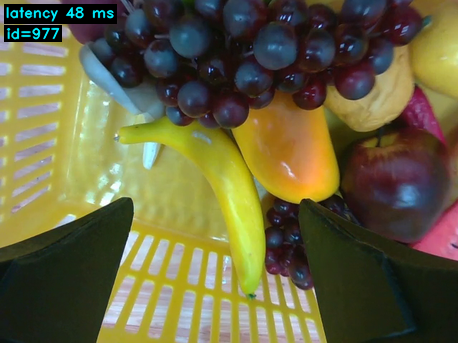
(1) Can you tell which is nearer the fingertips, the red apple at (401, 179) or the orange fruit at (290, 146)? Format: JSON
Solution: {"answer": "orange fruit"}
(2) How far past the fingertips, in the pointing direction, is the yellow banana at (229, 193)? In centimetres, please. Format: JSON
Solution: {"answer_cm": 4.3}
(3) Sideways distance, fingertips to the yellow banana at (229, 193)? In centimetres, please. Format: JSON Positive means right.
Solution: {"right_cm": 0.8}
